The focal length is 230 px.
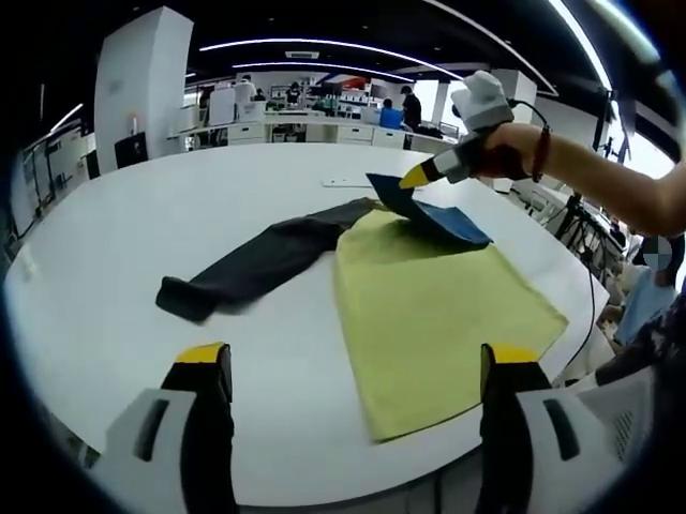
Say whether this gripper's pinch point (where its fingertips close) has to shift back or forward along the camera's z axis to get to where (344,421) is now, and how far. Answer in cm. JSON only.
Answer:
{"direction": "forward", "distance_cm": 3.5}

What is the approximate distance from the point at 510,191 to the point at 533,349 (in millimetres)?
5332

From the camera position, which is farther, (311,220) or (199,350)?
(311,220)

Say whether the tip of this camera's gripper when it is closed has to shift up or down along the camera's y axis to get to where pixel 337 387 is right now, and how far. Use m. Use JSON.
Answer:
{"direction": "down", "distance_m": 0.077}

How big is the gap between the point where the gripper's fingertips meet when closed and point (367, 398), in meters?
0.104

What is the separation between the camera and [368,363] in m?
0.211

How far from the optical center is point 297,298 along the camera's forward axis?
0.269 metres

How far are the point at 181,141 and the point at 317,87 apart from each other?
14.260ft

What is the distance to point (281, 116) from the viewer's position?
2494 mm

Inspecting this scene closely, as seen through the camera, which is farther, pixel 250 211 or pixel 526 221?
pixel 526 221

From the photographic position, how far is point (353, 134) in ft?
7.263

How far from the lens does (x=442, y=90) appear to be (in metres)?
4.835

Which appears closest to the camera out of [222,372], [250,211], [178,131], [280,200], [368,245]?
[222,372]

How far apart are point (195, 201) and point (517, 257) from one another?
2.476 feet

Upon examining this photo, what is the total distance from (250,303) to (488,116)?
36.3cm

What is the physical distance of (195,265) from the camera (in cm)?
28.1

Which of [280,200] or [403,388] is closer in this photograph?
[403,388]

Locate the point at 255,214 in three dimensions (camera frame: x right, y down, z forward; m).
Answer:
(-0.192, -0.074, 0.411)

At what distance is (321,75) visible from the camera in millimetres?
5028

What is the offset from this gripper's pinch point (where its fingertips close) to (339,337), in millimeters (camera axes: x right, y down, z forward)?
(-13, 42, 109)

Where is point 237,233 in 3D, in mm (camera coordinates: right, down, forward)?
(-201, -32, 356)

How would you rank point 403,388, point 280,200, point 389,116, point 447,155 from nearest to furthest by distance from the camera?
point 403,388
point 447,155
point 280,200
point 389,116

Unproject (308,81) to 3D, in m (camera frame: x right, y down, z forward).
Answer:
(-1.302, -4.904, 5.055)

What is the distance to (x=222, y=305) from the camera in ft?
0.783

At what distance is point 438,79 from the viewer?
4841mm

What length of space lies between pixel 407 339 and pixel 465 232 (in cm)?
30.1

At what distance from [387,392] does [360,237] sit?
24.7 cm
